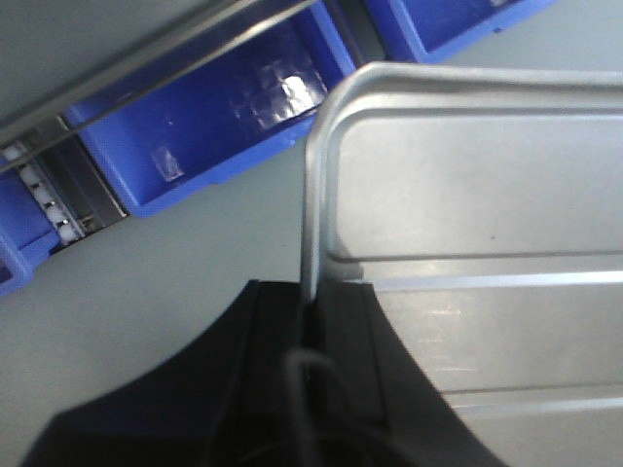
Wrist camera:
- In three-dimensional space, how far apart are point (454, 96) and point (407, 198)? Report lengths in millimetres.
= 35
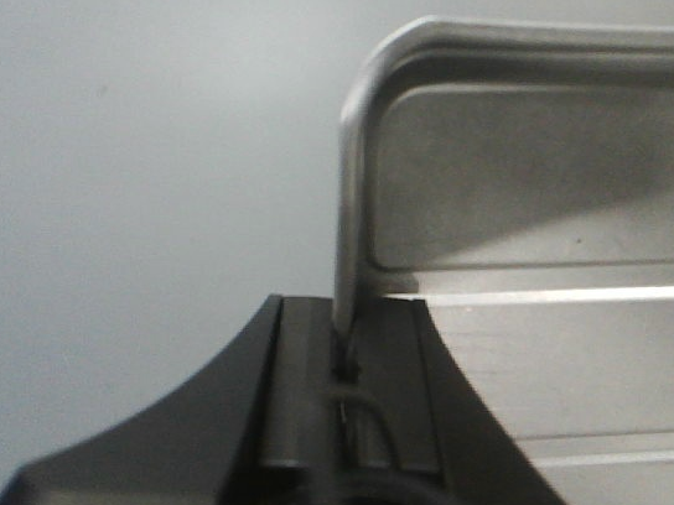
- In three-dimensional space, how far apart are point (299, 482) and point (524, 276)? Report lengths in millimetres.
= 97
